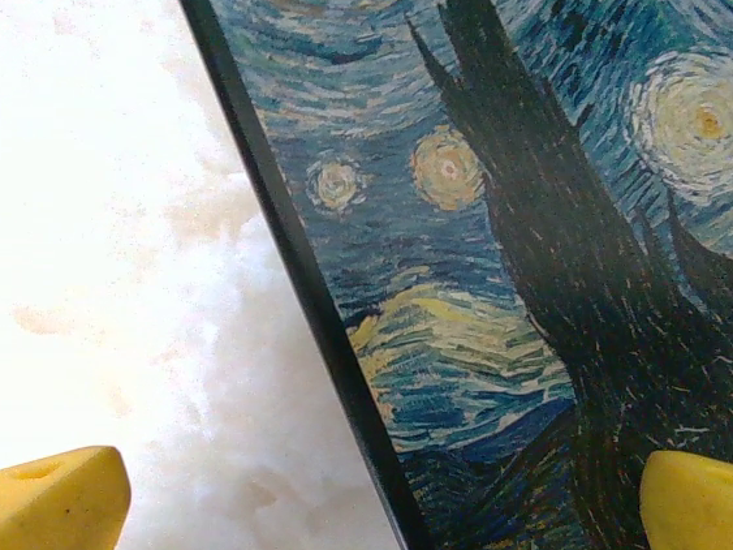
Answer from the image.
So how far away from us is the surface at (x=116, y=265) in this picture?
17 centimetres

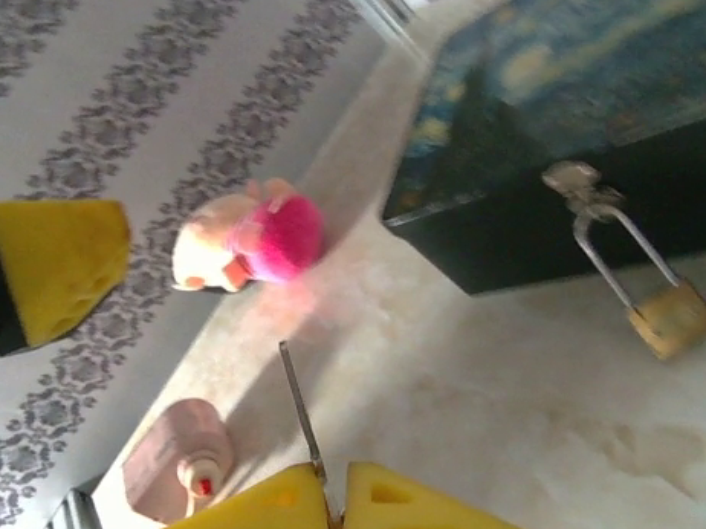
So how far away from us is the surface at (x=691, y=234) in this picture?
29 centimetres

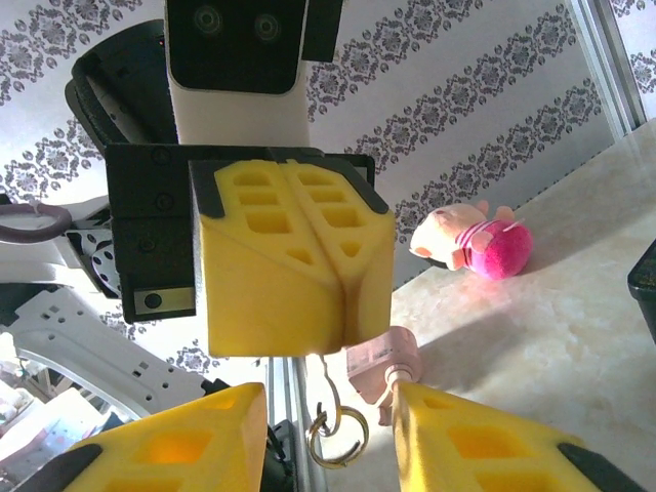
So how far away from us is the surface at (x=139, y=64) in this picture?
19 centimetres

